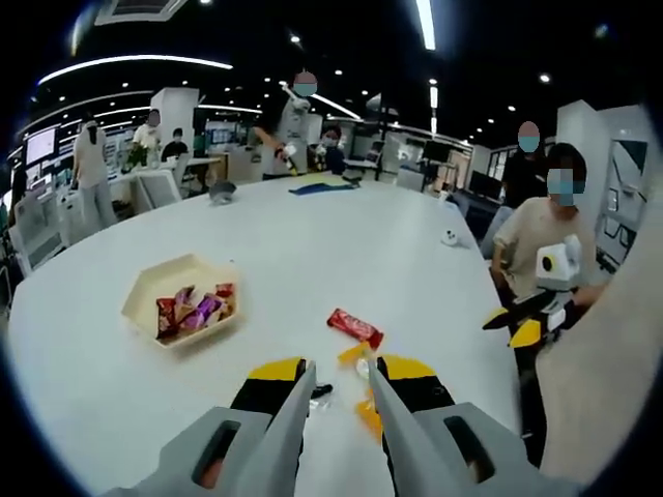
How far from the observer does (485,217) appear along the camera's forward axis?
2.46 metres

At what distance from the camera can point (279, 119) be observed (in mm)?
1165

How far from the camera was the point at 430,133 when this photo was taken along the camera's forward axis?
4.79 meters

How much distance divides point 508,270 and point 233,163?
15.724 feet

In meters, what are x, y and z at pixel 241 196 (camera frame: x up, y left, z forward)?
(0.259, 0.413, 0.869)

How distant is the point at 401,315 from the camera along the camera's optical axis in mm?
355

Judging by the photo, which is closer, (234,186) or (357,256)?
(357,256)

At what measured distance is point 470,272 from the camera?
0.53m

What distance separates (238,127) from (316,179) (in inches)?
177.41

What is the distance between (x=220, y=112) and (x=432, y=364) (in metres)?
5.95

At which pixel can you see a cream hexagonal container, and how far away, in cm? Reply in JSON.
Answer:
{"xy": [166, 275], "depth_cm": 31.0}

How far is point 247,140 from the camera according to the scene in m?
4.45

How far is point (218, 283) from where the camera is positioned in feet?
1.11

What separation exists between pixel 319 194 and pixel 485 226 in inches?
100.91

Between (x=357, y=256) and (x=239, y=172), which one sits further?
(x=239, y=172)

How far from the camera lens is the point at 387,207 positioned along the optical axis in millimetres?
1007

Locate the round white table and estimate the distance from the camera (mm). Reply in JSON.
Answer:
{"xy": [342, 238], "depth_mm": 604}

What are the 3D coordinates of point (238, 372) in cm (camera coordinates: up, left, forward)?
(-14.0, 11.8, 21.8)

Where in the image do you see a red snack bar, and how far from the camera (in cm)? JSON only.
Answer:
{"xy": [355, 327], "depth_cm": 30.1}

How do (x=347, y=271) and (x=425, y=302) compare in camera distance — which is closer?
(x=425, y=302)

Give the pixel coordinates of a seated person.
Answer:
(544,243)

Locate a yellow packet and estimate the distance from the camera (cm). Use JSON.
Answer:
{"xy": [366, 412], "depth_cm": 18.9}

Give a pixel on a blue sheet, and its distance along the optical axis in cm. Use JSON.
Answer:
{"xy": [321, 187], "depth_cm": 112.9}
